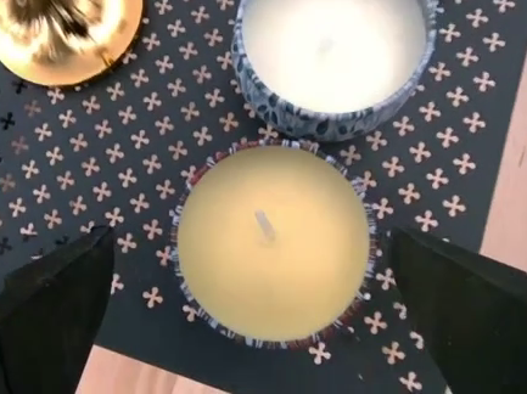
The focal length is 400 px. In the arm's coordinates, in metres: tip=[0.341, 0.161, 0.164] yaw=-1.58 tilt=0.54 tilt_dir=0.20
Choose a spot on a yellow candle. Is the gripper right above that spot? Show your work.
Yellow candle: at (273, 242)
Spot straight below the gripper: (258, 247)
Offset right in the image ≈ 0.005 m
Offset up in the image ≈ 0.002 m
Image right, in the arm's axes = (cos(yaw), sin(yaw)) = (cos(-1.58), sin(-1.58)) = (-0.009, -1.000)
Image up, in the arm's axes = (-sin(yaw), cos(yaw)) = (1.000, -0.009)
Move = offset right · image right + offset up · image up = 0.005 · (-0.009, -1.000) + 0.002 · (1.000, -0.009) = (0.002, -0.005) m
Goal = tip + move = (0.341, 0.161) + (0.002, -0.005) = (0.343, 0.156) m
Length of the move = √(0.002² + (-0.005)²) = 0.005 m
Lined up (within 0.02 m)? 0.005 < 0.02, so yes
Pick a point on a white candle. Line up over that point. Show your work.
White candle: at (334, 29)
Spot straight below the gripper: (258, 247)
Offset right in the image ≈ 0.025 m
Offset up in the image ≈ 0.065 m
Image right, in the arm's axes = (cos(yaw), sin(yaw)) = (cos(-1.58), sin(-1.58)) = (-0.009, -1.000)
Image up, in the arm's axes = (-sin(yaw), cos(yaw)) = (1.000, -0.009)
Move = offset right · image right + offset up · image up = 0.025 · (-0.009, -1.000) + 0.065 · (1.000, -0.009) = (0.065, -0.026) m
Goal = tip + move = (0.341, 0.161) + (0.065, -0.026) = (0.406, 0.135) m
Length of the move = √(0.065² + (-0.026)²) = 0.070 m
Lined up before the move (within 0.02 m)? 0.070 ≥ 0.02, so no
